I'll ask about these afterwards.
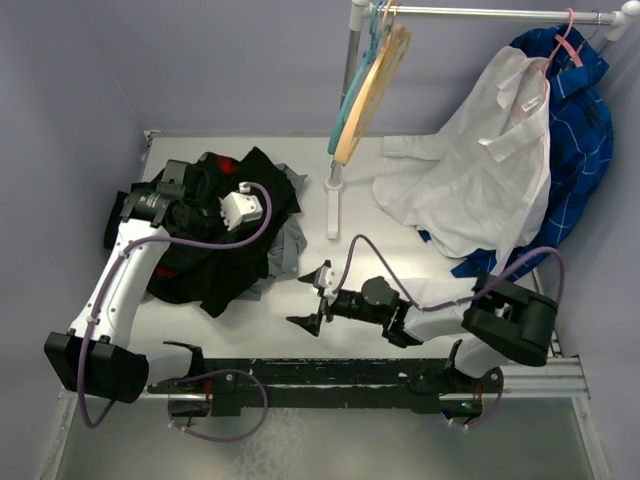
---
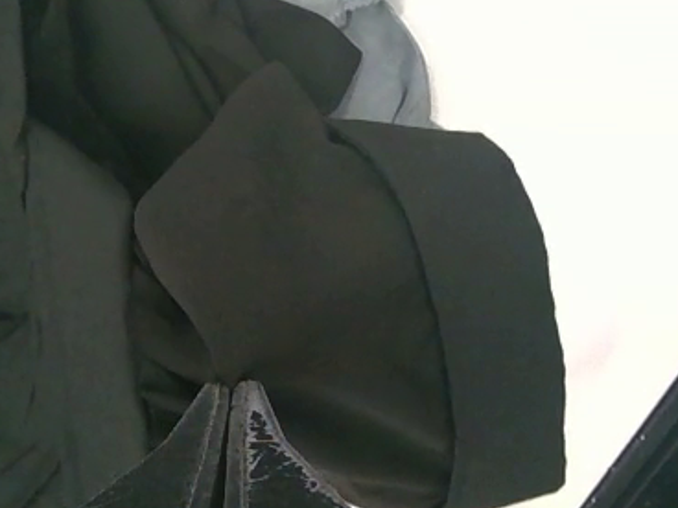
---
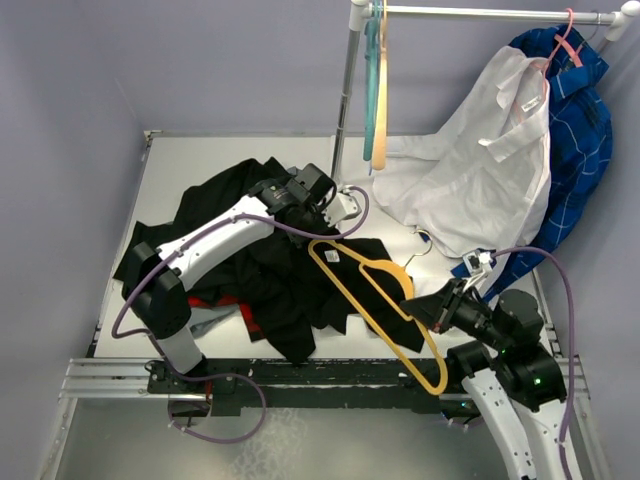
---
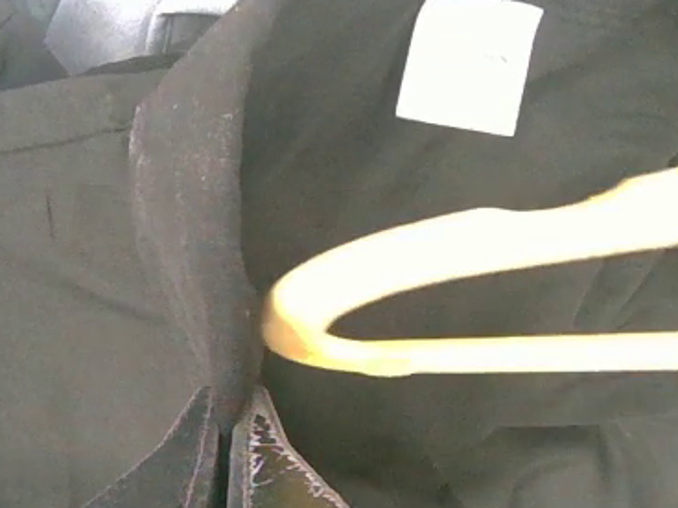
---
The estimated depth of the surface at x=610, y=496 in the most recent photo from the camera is 264 millimeters.
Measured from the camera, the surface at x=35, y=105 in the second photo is 251 millimeters away.
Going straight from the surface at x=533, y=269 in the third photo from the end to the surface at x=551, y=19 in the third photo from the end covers 137 millimeters.
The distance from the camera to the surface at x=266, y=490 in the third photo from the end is 86 millimeters.
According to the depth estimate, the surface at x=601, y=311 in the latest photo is 234 millimeters from the camera.
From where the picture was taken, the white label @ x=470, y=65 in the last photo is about 189 millimeters away.
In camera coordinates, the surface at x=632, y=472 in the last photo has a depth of 262 millimeters.
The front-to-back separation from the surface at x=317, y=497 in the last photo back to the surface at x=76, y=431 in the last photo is 126 millimeters.
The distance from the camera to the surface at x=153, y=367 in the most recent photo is 214 millimeters.
